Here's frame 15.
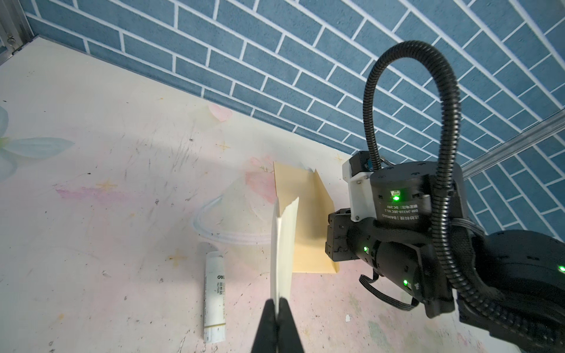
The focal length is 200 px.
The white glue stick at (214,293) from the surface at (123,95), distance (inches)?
14.4 in

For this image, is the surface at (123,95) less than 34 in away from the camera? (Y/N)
Y

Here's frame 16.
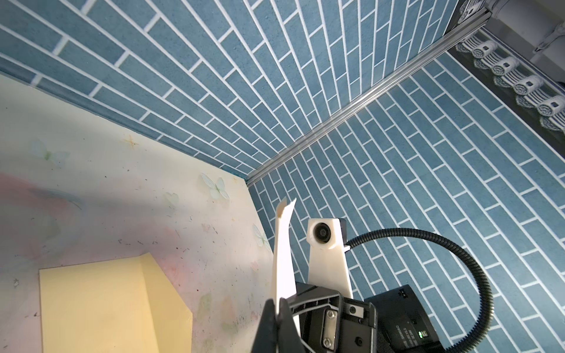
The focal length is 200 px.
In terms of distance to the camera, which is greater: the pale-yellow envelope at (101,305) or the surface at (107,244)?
The surface at (107,244)

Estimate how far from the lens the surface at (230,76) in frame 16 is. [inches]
17.9 in

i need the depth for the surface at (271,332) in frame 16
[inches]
2.8 in

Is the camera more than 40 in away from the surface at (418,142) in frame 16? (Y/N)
N

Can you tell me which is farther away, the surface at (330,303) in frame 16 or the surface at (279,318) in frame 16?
The surface at (330,303) in frame 16

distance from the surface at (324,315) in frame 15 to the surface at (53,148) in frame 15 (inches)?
18.0 in

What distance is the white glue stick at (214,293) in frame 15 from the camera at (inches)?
9.7 in

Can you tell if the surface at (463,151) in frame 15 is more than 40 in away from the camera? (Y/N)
N

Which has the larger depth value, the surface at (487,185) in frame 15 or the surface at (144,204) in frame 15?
The surface at (487,185) in frame 15

